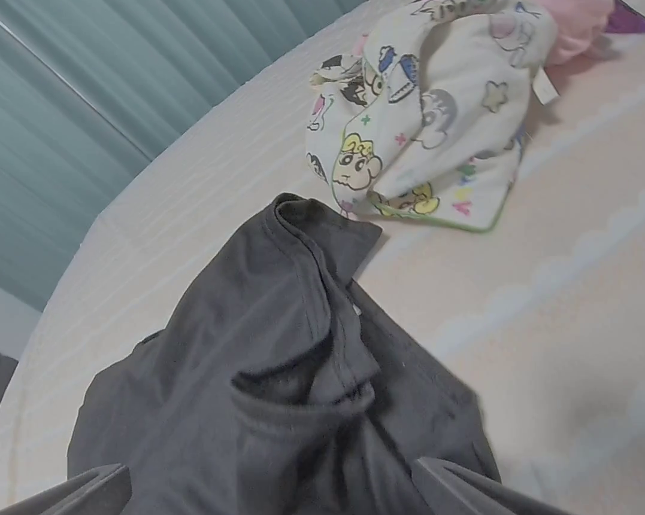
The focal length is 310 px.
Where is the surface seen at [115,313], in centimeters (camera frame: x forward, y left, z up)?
(38.2, 29.8, -7.4)

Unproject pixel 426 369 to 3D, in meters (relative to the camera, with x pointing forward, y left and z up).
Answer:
(0.141, -0.051, -0.052)

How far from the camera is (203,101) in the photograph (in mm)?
1388

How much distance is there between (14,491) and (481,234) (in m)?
0.65

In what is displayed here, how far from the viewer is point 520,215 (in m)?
0.18

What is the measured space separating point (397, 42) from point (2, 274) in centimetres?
264.9

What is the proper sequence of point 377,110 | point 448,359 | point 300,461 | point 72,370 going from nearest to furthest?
point 300,461 → point 448,359 → point 377,110 → point 72,370

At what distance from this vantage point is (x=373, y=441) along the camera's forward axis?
121 millimetres

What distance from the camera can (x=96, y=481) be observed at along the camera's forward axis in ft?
0.18

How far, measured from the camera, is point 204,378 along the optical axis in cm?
17.5

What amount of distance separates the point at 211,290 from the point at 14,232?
2197 mm

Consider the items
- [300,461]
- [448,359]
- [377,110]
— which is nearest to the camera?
[300,461]

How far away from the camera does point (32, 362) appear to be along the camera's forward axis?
51.8 cm

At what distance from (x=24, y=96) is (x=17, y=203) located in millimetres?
657

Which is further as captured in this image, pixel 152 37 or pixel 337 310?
pixel 152 37

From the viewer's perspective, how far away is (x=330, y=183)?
0.24m

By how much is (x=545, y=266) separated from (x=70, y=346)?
62.8 centimetres

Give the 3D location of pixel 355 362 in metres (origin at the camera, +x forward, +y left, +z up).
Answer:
(0.148, -0.017, -0.050)

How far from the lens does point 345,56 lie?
14.66 inches

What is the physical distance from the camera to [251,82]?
1.03m

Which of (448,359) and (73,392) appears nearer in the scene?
(448,359)

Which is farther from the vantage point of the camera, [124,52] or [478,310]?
[124,52]

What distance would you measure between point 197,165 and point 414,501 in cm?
68.1
